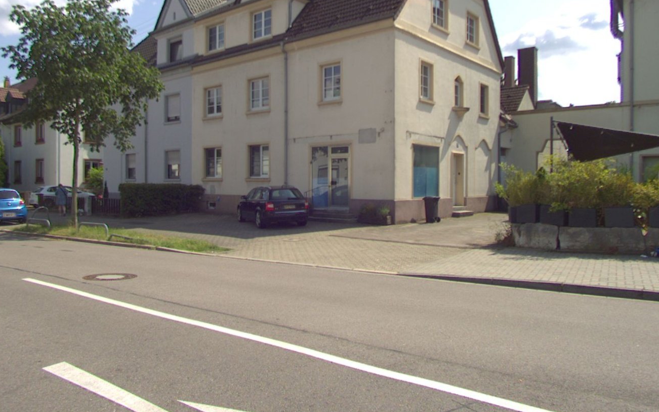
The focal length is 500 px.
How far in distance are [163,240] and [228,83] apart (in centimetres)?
1189

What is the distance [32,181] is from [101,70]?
2646 centimetres

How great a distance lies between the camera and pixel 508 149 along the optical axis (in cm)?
2782

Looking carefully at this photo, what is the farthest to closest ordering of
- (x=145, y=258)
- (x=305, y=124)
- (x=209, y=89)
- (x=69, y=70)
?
(x=209, y=89) → (x=305, y=124) → (x=69, y=70) → (x=145, y=258)

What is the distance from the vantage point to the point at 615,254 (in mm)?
11056

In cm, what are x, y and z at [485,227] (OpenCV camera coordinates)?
(536, 68, 1807)

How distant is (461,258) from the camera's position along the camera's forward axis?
1111 centimetres

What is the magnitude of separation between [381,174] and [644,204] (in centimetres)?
884

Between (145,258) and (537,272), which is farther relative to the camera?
(145,258)

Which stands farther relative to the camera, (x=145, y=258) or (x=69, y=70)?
(x=69, y=70)

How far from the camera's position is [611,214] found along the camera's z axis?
1129 cm

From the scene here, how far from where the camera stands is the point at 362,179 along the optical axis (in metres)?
19.0

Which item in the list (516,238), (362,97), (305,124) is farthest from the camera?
(305,124)

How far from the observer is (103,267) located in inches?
372

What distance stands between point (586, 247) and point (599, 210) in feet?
2.66

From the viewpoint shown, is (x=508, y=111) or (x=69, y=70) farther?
(x=508, y=111)

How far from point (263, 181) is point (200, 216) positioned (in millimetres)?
3712

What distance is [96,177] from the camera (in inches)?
1362

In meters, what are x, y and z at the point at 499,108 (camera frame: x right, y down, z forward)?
(8.58, -4.84, 26.22)

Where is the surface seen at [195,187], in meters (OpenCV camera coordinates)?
(-6.80, -0.92, 25.06)

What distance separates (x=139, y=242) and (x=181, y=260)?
3.12 m

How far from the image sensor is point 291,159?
69.6 ft

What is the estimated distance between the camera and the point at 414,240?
1429cm
